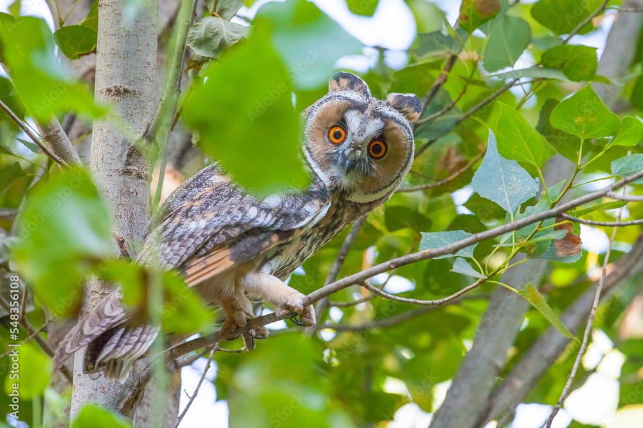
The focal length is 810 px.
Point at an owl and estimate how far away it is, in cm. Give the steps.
Pixel: (265, 226)
Endpoints: (57, 365), (420, 103)
Size in the image = √((420 - 57)² + (365 - 103)²) = 448 px
Real size ≈ 37.7 cm
Depth = focal length × real size / size in the image = 810 × 37.7 / 448 = 68.2 cm
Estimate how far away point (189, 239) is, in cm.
64.1
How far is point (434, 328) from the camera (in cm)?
93.0
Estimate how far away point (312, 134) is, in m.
0.742
